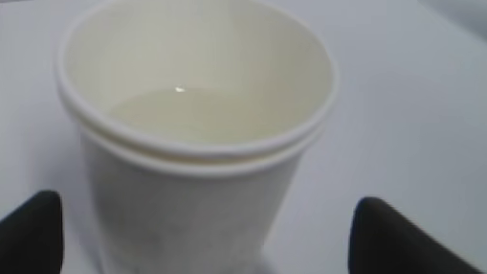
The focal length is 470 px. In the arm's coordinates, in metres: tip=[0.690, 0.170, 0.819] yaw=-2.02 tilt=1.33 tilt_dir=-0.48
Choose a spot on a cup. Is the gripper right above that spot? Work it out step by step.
Cup: pixel (197, 92)
Going straight down, the gripper lands at: (204, 252)
Error right in the picture ≈ -0.006 m
Error up in the picture ≈ 0.048 m
Picture right, in the arm's axes = (cos(yaw), sin(yaw)) = (cos(-2.02), sin(-2.02)) = (-0.434, -0.901)
Picture up, in the arm's axes = (-sin(yaw), cos(yaw)) = (0.901, -0.434)
Move = error right × picture right + error up × picture up = -0.006 × (-0.434, -0.901) + 0.048 × (0.901, -0.434) = (0.046, -0.015) m
Target = tip + move = (0.690, 0.170) + (0.046, -0.015) = (0.736, 0.155) m
Distance to move = √(0.046² + (-0.015)²) = 0.048 m
Lined up (within 0.02 m)? 0.048 ≥ 0.02, so no
